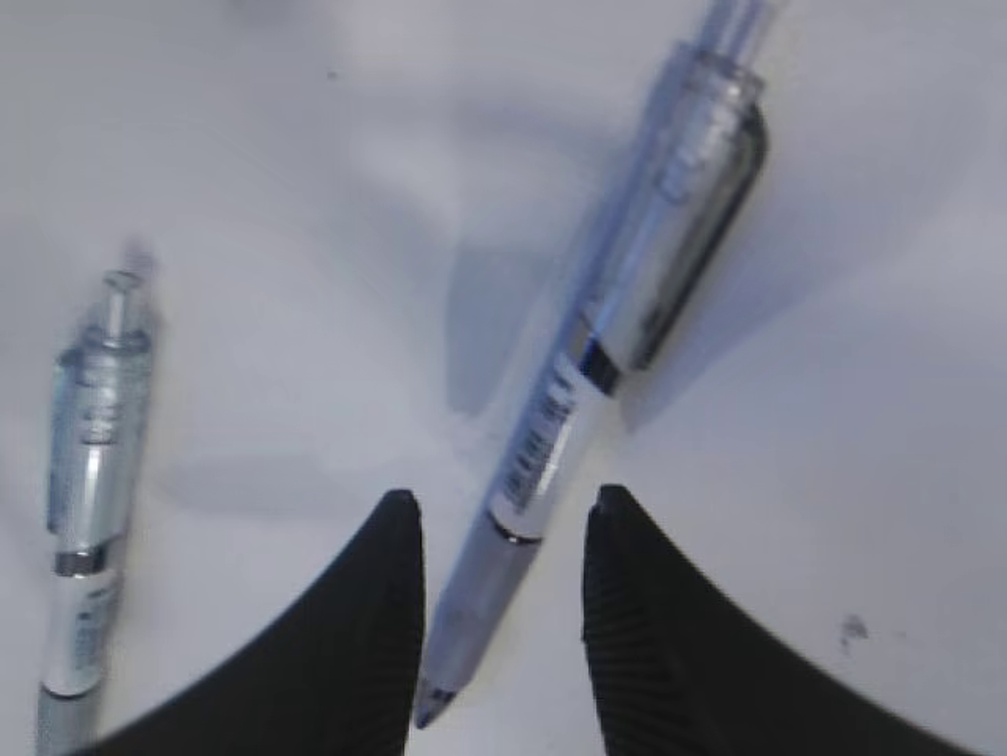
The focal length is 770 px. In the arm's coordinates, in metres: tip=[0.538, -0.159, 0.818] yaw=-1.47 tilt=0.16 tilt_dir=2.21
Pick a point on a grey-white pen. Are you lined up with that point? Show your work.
Grey-white pen: pixel (543, 457)
Where the gripper would land: (508, 458)
Offset right in the image: about 0.006 m
Offset up in the image: about 0.001 m
Image right, in the arm's axes = (cos(yaw), sin(yaw)) = (cos(-1.47), sin(-1.47)) = (0.101, -0.995)
Image up, in the arm's axes = (-sin(yaw), cos(yaw)) = (0.995, 0.101)
Move = offset right * image right + offset up * image up = 0.006 * (0.101, -0.995) + 0.001 * (0.995, 0.101) = (0.002, -0.006) m
New position = tip + move = (0.538, -0.159) + (0.002, -0.006) = (0.540, -0.165) m
Distance to move = sqrt(0.002^2 + (-0.006)^2) = 0.006 m
Lined up (within 0.02 m)? 0.006 < 0.02, so yes
